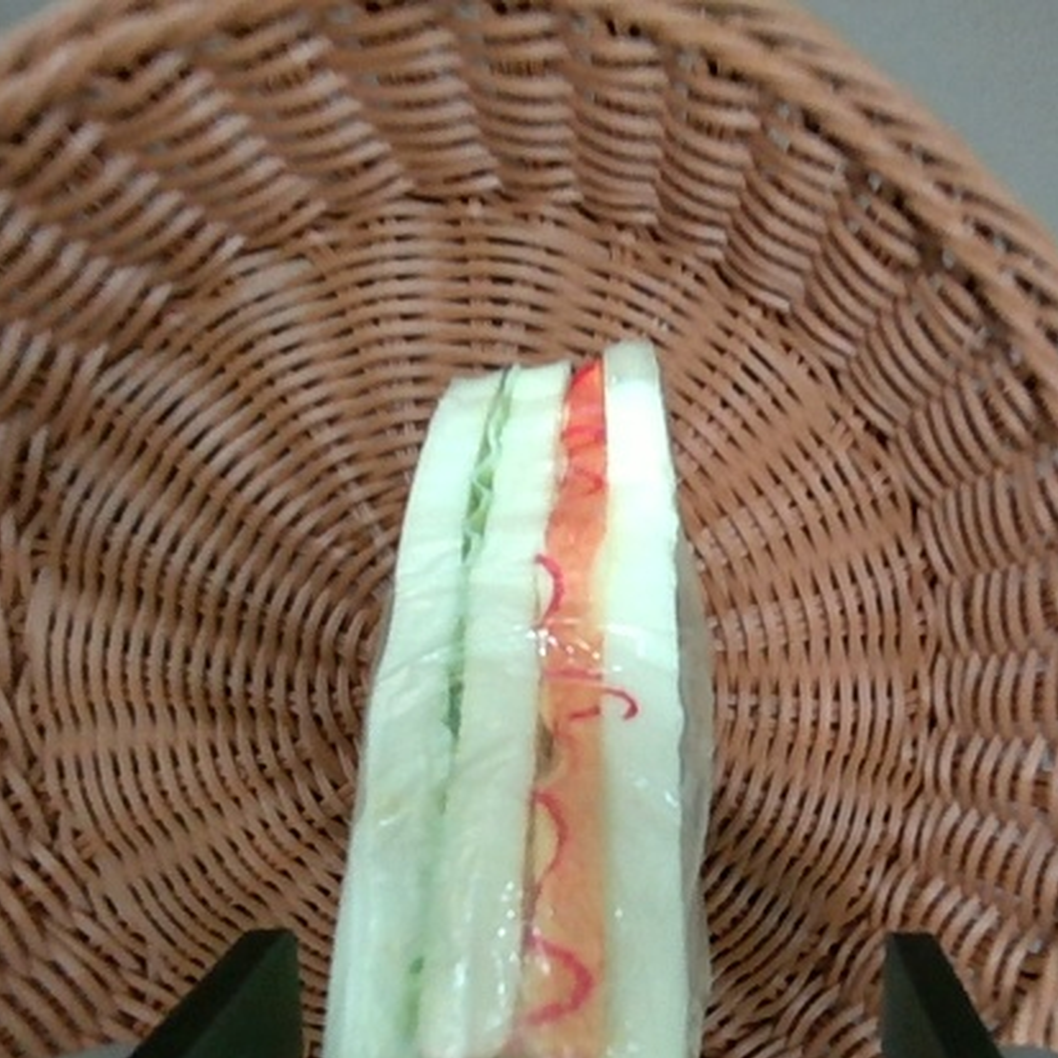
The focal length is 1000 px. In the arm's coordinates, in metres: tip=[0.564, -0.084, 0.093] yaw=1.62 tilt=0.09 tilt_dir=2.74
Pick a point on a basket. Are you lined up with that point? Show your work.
Basket: at (185, 254)
Where the gripper would land: (599, 946)
Error right in the image ≈ -0.090 m
Error up in the image ≈ 0.131 m
Image right, in the arm's axes = (cos(yaw), sin(yaw)) = (cos(1.62), sin(1.62)) = (-0.049, 0.999)
Image up, in the arm's axes = (-sin(yaw), cos(yaw)) = (-0.999, -0.049)
Move = error right * image right + error up * image up = -0.090 * (-0.049, 0.999) + 0.131 * (-0.999, -0.049) = (-0.126, -0.096) m
Target = tip + move = (0.564, -0.084) + (-0.126, -0.096) = (0.438, -0.180) m
Length of the move = sqrt((-0.126)^2 + (-0.096)^2) = 0.158 m
Lined up (within 0.02 m)? 0.158 >= 0.02, so no
